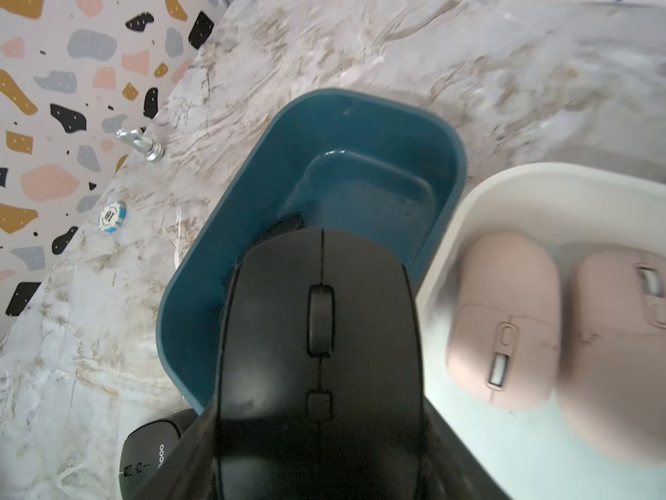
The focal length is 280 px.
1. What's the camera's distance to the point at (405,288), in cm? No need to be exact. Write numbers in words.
Eight centimetres.
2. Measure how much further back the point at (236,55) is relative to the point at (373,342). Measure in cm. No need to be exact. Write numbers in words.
Thirty-two centimetres.
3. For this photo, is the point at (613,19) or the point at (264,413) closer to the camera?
The point at (264,413).
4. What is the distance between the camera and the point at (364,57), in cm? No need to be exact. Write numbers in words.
Thirty-two centimetres.
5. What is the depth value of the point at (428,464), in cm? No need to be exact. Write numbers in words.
Eight centimetres.
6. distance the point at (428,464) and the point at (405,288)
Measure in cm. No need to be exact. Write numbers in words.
Four centimetres.
